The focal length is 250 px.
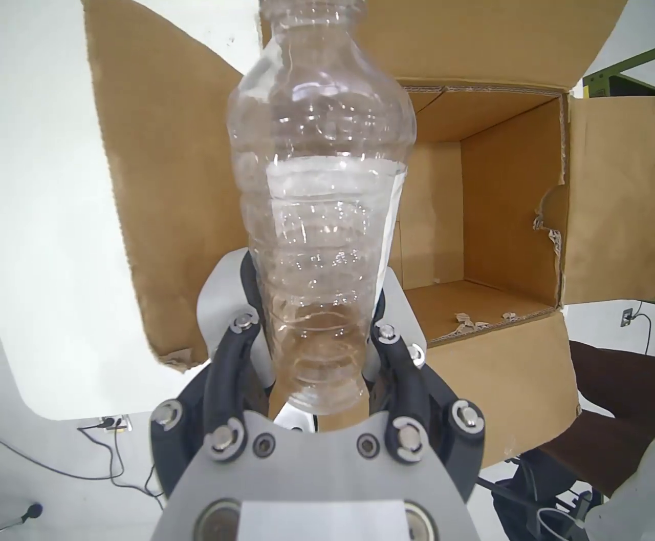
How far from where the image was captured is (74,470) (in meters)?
0.936

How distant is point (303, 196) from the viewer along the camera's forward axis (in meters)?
0.078

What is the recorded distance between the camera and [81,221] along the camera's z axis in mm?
296

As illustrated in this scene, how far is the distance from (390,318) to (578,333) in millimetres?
1993

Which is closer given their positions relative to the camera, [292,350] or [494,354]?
[292,350]

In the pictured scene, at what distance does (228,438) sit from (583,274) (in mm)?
387

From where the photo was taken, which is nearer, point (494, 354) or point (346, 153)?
point (346, 153)

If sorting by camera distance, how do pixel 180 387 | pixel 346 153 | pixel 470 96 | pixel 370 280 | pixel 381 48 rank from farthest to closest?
pixel 180 387
pixel 470 96
pixel 381 48
pixel 370 280
pixel 346 153

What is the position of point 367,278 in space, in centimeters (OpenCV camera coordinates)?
(1.9, 0.2, 9.5)

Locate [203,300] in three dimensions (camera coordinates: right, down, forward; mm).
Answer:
(-49, 12, 102)

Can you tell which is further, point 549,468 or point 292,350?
point 549,468

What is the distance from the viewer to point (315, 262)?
87 mm

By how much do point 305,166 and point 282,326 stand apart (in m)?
0.063

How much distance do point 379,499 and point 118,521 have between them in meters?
1.759

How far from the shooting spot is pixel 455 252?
0.404 metres

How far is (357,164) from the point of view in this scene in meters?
0.075

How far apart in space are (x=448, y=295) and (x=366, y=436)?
34.4cm

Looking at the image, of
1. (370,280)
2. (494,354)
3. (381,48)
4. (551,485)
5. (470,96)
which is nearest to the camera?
(370,280)

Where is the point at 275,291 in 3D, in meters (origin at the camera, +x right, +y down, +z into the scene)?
(-0.017, 0.007, 0.095)

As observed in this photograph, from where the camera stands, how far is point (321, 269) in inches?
3.49

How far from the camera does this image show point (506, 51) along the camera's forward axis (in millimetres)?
180

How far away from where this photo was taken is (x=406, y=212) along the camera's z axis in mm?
376

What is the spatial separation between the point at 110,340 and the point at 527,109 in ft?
1.987
